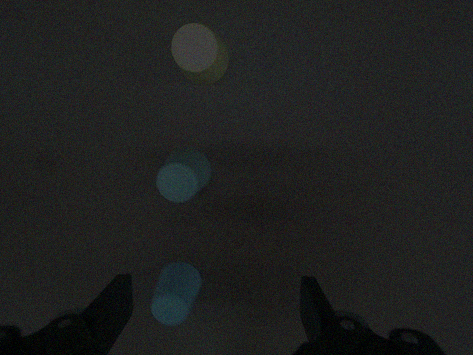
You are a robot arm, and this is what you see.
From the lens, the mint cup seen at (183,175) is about 38.2 cm away.
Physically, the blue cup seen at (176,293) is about 10.3 cm in length.
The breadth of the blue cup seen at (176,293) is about 6.8 cm.
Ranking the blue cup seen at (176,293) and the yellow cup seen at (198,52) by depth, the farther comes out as the blue cup.
